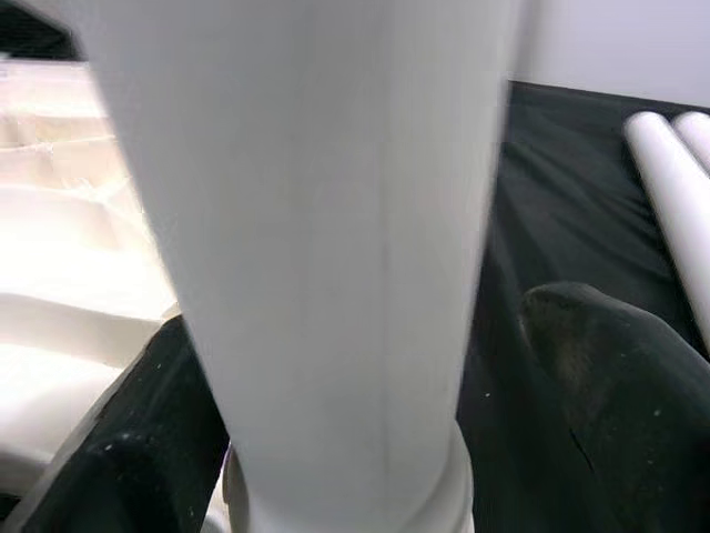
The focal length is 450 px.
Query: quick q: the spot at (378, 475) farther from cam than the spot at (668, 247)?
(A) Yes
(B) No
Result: B
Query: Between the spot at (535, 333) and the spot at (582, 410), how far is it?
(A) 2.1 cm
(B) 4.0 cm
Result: A
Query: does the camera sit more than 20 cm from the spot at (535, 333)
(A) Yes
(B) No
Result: B
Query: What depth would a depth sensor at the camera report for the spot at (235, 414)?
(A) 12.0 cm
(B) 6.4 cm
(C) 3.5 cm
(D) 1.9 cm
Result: B
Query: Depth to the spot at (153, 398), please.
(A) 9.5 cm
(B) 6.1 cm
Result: B
